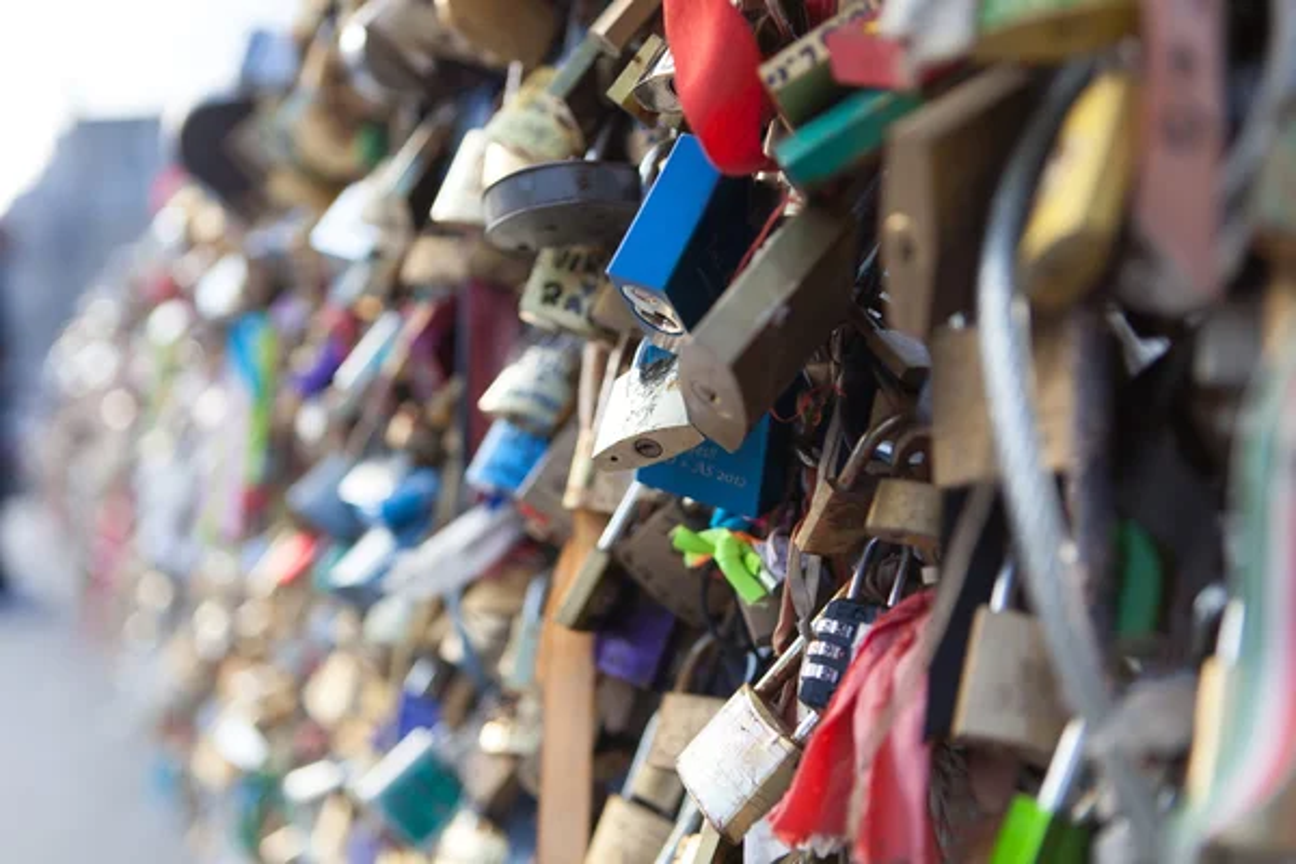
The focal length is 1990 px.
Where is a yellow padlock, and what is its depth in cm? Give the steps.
Location: (1083, 195)
Edge pixels: (1046, 307), (1122, 72)
Span in pixels = sqrt((1122 - 1046)^2 + (307 - 72)^2) = 247 px
True span: about 5.0 cm
Distance = focal length * true span / span in pixels = 1990 * 5.0 / 247 = 40.3 cm
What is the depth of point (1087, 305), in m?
0.427
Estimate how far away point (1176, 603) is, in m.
0.433
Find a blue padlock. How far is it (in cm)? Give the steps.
Location: (687, 240)
Edge pixels: (644, 329), (720, 173)
Span in pixels = sqrt((720 - 644)^2 + (329 - 173)^2) = 174 px
True span: about 4.6 cm
Distance = focal length * true span / span in pixels = 1990 * 4.6 / 174 = 52.6 cm
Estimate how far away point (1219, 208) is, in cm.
39.2
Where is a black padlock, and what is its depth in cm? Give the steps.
Location: (845, 629)
Edge pixels: (804, 703), (891, 547)
Span in pixels = sqrt((891 - 804)^2 + (703 - 547)^2) = 179 px
True span: about 4.6 cm
Distance = focal length * true span / span in pixels = 1990 * 4.6 / 179 = 51.1 cm
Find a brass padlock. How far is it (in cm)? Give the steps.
Location: (945, 195)
Edge pixels: (901, 331), (986, 72)
Span in pixels = sqrt((986 - 901)^2 + (331 - 72)^2) = 273 px
True span: about 5.9 cm
Distance = focal length * true span / span in pixels = 1990 * 5.9 / 273 = 43.0 cm
